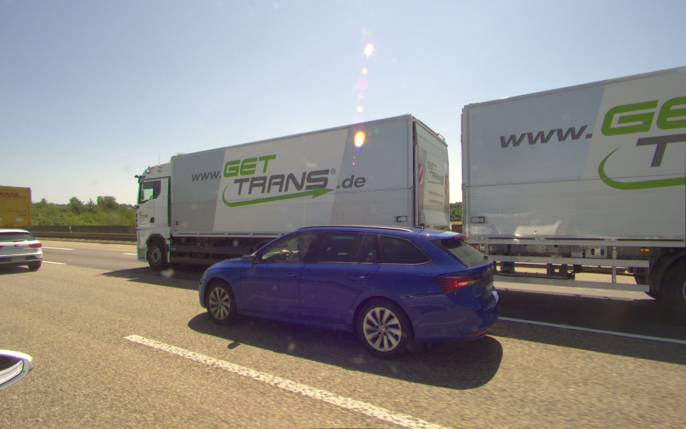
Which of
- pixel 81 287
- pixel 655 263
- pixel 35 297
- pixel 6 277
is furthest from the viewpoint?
pixel 6 277

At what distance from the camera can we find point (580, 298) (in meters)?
7.31

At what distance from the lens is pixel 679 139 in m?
5.01

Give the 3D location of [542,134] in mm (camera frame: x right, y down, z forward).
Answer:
(3363, -1407, 5922)

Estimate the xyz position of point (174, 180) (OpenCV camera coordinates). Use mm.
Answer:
(-5396, -1248, 11196)

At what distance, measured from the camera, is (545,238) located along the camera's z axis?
5854mm

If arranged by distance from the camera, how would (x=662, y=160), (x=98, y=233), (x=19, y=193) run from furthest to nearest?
1. (x=98, y=233)
2. (x=19, y=193)
3. (x=662, y=160)

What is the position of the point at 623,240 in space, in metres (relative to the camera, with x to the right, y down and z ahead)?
(4.26, 0.27, 5.33)

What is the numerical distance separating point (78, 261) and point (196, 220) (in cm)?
825

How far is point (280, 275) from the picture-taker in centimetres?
468

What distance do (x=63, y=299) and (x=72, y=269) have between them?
6135 mm

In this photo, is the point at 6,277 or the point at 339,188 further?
the point at 6,277

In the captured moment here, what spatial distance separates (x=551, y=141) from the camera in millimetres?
5851

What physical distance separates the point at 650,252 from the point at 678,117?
6.23ft

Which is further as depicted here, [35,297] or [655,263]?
[35,297]

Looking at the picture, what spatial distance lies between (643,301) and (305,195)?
7.33 metres

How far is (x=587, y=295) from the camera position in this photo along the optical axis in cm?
754

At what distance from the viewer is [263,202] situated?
9.31 meters

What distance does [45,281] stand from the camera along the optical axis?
9.54 meters

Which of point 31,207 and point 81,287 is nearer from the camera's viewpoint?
point 81,287

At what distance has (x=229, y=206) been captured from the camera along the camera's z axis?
10.0 meters

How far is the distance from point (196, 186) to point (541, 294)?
9.67 m

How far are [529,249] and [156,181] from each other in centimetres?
1155
